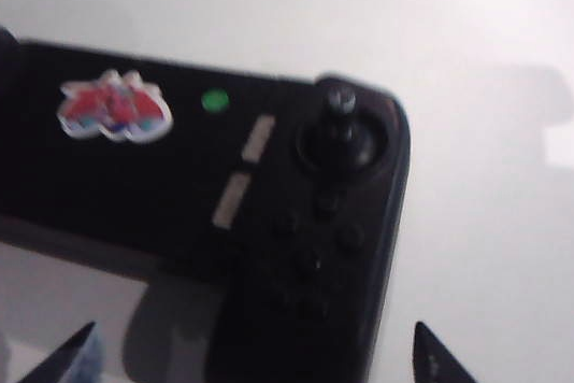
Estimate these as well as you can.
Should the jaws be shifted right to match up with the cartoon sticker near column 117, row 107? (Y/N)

N

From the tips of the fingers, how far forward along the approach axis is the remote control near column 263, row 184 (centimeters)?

5.6 centimeters

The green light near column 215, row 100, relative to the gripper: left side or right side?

left

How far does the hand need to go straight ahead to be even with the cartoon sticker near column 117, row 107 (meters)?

0.101 meters

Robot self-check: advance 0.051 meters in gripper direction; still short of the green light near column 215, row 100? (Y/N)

Y

